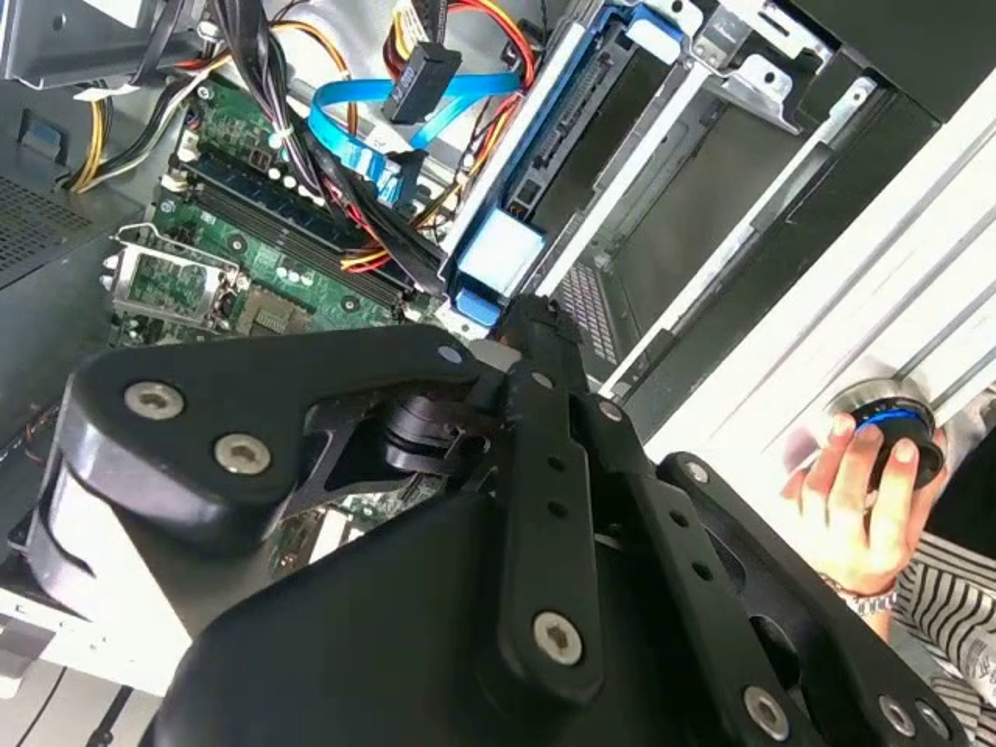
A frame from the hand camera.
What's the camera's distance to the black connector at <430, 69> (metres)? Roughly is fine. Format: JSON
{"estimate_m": 0.17}

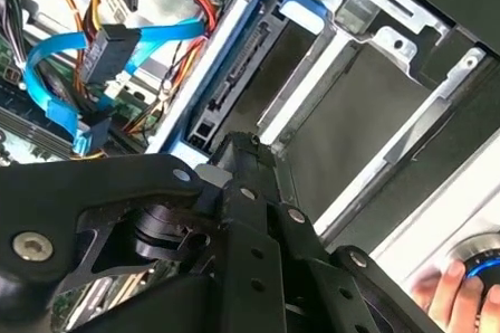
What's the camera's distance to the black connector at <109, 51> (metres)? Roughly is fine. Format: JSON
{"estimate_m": 0.15}

